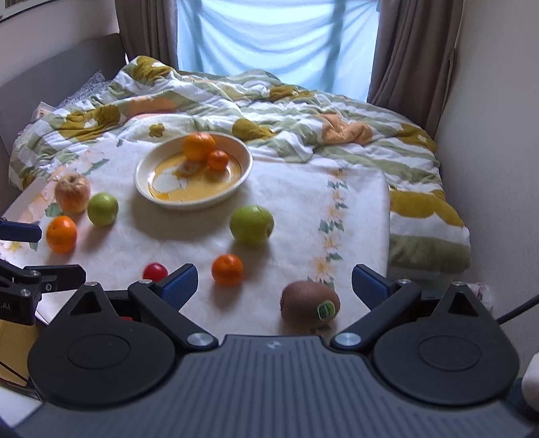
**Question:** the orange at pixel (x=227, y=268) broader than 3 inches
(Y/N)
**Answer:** N

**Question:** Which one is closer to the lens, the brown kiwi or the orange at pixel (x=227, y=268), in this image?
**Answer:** The brown kiwi

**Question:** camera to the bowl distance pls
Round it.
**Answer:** Approximately 18 inches

